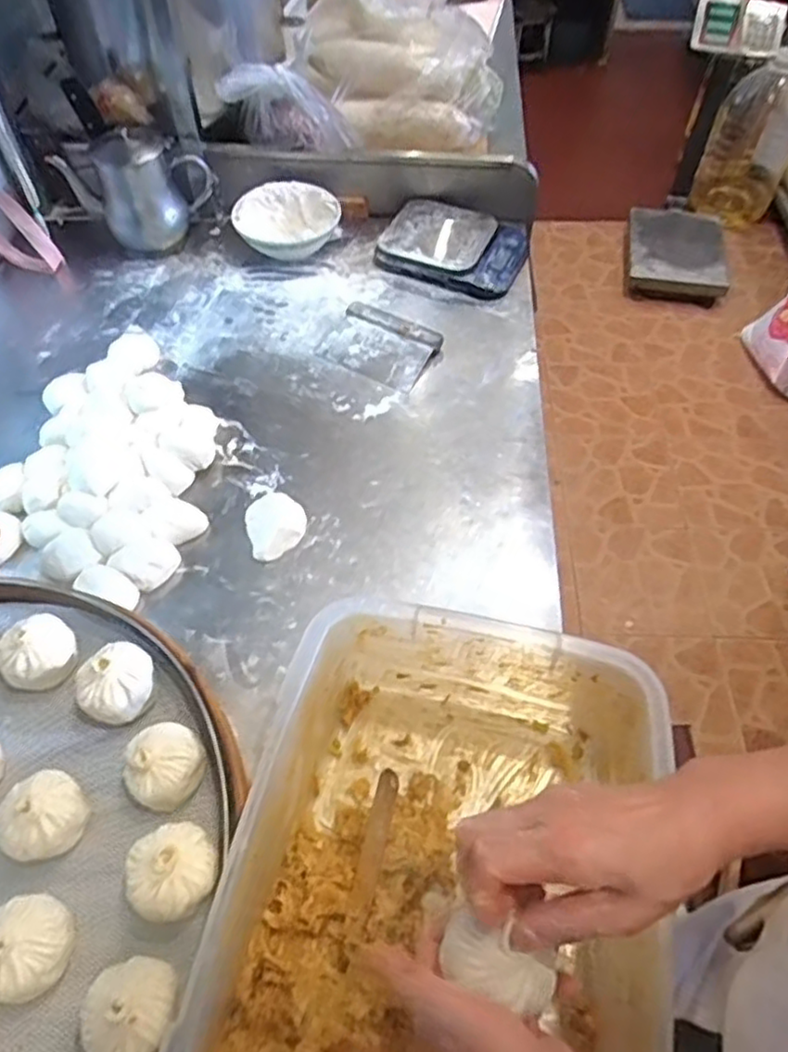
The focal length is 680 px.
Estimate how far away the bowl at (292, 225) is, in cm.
103.1
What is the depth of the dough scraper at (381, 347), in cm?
91.3
